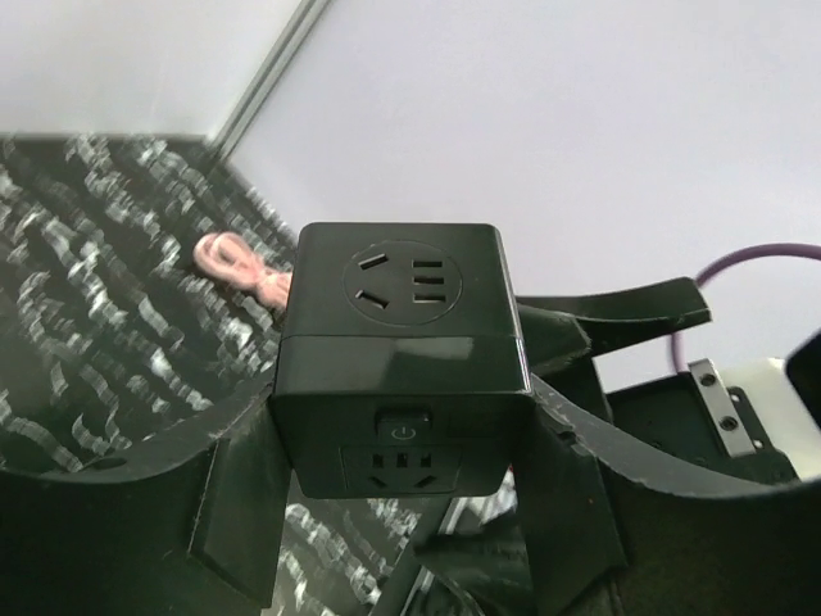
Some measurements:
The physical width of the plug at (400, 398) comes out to 6 cm.
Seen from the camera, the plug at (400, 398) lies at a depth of 11 cm.
